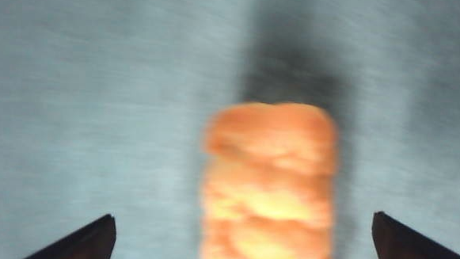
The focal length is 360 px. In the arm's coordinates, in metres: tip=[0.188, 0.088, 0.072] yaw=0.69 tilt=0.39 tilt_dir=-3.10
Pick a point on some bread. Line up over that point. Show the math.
Bread: pixel (269, 220)
Where the gripper would land: (255, 214)
Error right in the image ≈ 0.005 m
Error up in the image ≈ -0.002 m
Image right, in the arm's axes = (cos(yaw), sin(yaw)) = (cos(0.69), sin(0.69)) = (0.771, 0.637)
Image up, in the arm's axes = (-sin(yaw), cos(yaw)) = (-0.637, 0.771)
Move = error right × image right + error up × image up = 0.005 × (0.771, 0.637) + (-0.002) × (-0.637, 0.771) = (0.005, 0.002) m
Goal = tip + move = (0.188, 0.088) + (0.005, 0.002) = (0.193, 0.090) m
Distance to move = √(0.005² + 0.002²) = 0.005 m
Lined up before the move (within 0.02 m)? 0.005 < 0.02, so yes
